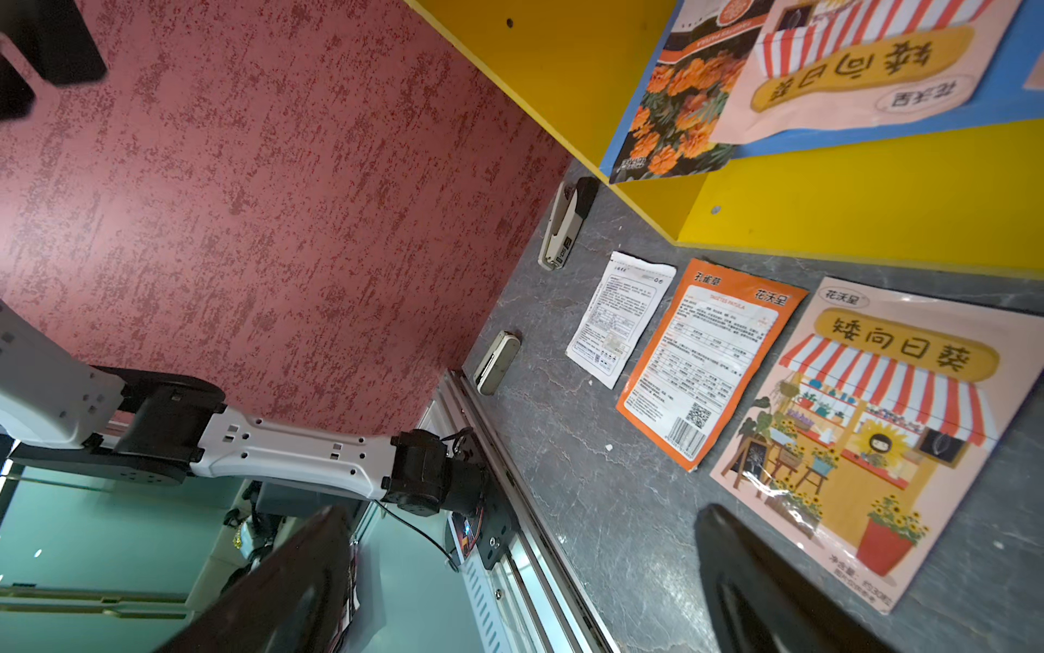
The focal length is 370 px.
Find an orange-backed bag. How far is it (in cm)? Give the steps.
Position in the image: (730, 311)
Edge pixels: (659, 327), (748, 382)
Size in the image = √((748 - 659)² + (382 - 327)²) = 105 px
Actual size ≈ 10.0 cm
Distance from the camera = focal length · actual size / size in the image = 370 · 10.0 / 105 = 35.2 cm
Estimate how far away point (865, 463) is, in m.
0.233
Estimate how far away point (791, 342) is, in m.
0.289
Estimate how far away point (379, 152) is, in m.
0.637
